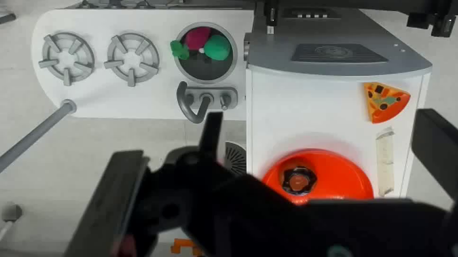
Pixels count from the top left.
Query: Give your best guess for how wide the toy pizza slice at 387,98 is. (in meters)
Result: around 0.060 meters
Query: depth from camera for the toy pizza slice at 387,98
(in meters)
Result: around 0.487 meters
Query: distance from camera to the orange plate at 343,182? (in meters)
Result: around 0.549 meters
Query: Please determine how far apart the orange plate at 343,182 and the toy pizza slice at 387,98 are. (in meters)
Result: around 0.155 meters
